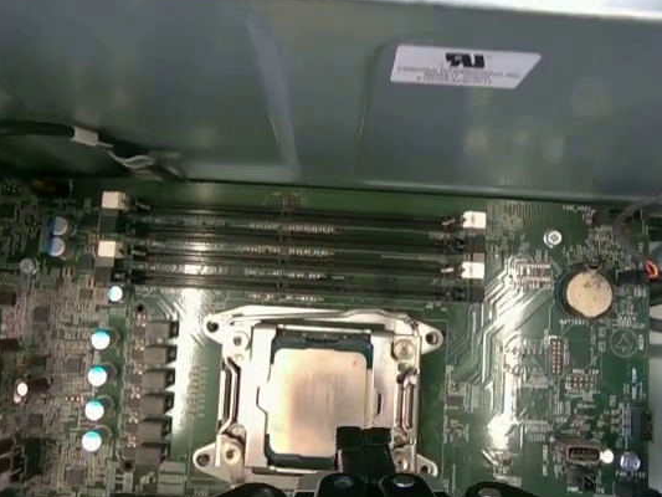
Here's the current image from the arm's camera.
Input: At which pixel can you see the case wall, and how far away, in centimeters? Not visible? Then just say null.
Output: [309, 95], 12.9 cm
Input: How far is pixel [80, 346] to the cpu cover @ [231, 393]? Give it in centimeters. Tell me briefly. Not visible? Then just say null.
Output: Roughly 6.9 cm.
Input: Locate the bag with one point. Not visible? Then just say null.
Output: null
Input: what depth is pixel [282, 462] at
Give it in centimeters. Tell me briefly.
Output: Pixel [282, 462] sits about 20.1 cm away.
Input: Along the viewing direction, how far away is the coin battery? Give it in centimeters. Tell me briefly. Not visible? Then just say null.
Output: The camera is 20.9 cm from the coin battery.
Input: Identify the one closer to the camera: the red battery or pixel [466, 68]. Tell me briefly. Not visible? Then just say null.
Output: null
